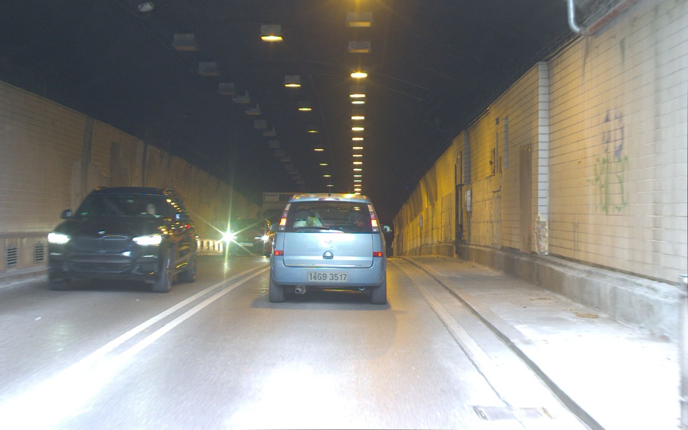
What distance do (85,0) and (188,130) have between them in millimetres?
21551

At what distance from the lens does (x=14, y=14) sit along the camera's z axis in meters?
20.4

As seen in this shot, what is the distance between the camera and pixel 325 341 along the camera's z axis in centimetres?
1294

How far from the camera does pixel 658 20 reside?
13.3m

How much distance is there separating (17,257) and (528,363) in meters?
13.6

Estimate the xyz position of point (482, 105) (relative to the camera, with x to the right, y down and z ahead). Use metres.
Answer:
(3.69, -2.72, 32.08)

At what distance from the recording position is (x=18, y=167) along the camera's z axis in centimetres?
2418

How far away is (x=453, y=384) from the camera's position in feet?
33.1

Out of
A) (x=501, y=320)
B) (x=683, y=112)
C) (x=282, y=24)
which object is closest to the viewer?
(x=683, y=112)

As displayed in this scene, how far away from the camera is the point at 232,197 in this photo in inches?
2417

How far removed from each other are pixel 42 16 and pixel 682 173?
42.0 feet

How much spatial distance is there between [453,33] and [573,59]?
5.19m

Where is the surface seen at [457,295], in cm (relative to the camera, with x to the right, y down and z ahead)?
(185, 134, 1953)

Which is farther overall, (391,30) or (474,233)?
(474,233)

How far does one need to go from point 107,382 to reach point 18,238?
1332 centimetres

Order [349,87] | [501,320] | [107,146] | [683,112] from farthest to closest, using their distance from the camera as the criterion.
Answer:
[349,87] > [107,146] > [501,320] > [683,112]

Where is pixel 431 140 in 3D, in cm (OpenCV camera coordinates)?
(339, -264, 4640)

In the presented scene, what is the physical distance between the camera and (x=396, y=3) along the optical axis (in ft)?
73.0

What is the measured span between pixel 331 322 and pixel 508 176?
1194 centimetres

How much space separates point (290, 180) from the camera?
7664 cm

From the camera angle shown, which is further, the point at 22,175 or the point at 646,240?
the point at 22,175

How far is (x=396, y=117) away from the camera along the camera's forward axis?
145ft

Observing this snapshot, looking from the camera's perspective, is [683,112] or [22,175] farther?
[22,175]
